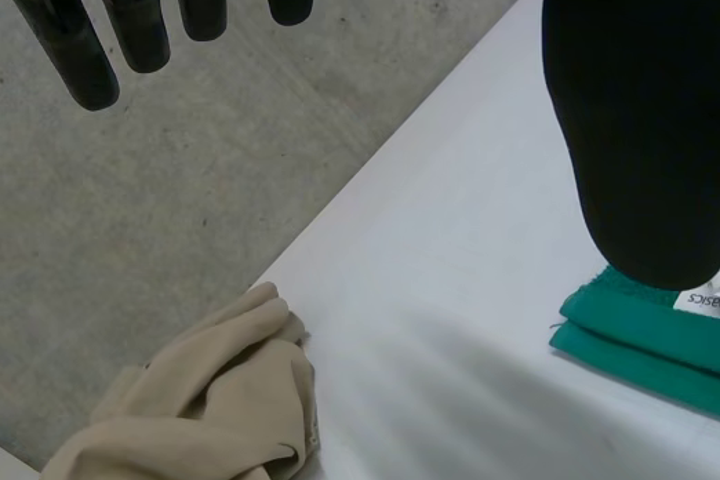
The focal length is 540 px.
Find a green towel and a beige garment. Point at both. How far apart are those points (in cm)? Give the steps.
Green towel: at (624, 330), depth ≈ 23.3 cm
Beige garment: at (195, 437), depth ≈ 28.5 cm
Offset in the image plane ≈ 20.7 cm
Depth offset = 28.5 - 23.3 = 5.2 cm
Distance = √(offset in the image plane² + depth offset²) = √(20.7² + 5.2²) = 21.3 cm
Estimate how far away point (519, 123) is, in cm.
46.0
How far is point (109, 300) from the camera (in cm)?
65.9
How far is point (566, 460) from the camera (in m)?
0.21
